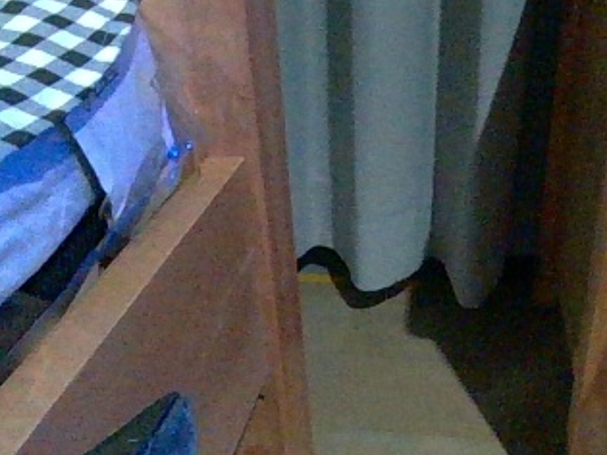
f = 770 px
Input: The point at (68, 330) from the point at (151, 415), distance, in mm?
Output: Roughly 216 millimeters in a straight line.
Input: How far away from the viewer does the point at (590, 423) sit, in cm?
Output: 57.9 centimeters from the camera.
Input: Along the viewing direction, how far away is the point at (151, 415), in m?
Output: Around 0.097 meters.
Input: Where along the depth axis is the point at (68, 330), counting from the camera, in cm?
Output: It's about 30.2 centimeters away.
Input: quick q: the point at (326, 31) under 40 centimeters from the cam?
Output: no
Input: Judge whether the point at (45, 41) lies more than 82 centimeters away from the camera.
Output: no
